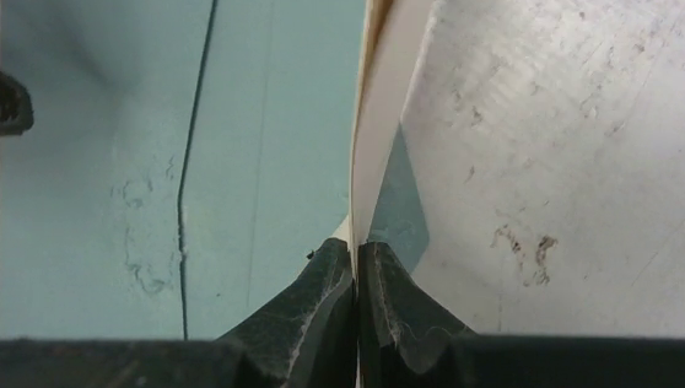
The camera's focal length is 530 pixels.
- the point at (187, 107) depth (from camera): 7.3 inches
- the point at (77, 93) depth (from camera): 7.9 inches
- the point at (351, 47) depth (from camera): 6.5 inches
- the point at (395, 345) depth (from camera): 2.9 inches
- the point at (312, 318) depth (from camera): 3.5 inches
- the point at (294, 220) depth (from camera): 7.0 inches
